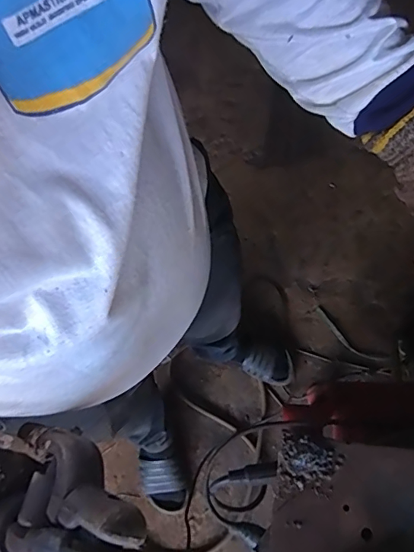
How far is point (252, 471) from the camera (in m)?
0.771
